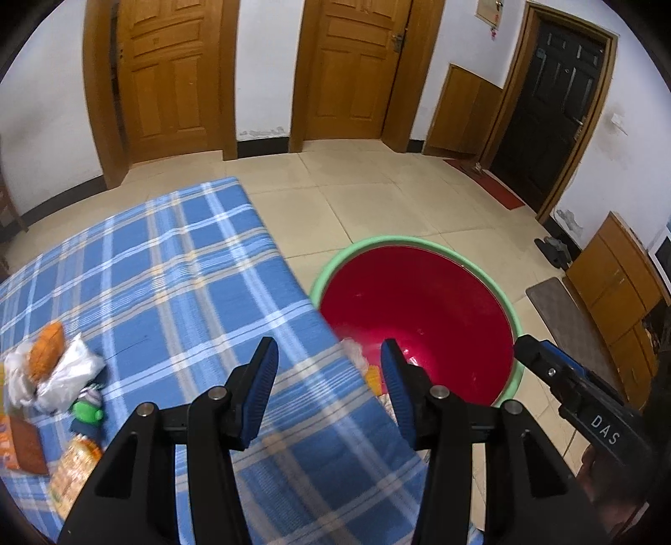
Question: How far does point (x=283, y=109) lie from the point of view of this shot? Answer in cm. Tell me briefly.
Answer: It's about 135.6 cm away.

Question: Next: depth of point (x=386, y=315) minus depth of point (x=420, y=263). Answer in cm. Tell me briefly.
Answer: About 9.4 cm further away.

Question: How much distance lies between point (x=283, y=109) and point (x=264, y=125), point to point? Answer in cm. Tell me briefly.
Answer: Somewhere around 16.0 cm.

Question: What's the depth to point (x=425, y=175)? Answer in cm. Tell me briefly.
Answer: I'd say 167.9 cm.

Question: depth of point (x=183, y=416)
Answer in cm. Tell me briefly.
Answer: About 6.5 cm.

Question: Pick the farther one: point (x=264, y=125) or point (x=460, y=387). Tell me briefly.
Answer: Point (x=264, y=125), by depth.

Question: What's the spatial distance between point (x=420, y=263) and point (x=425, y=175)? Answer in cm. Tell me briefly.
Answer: Somewhere around 162.5 cm.

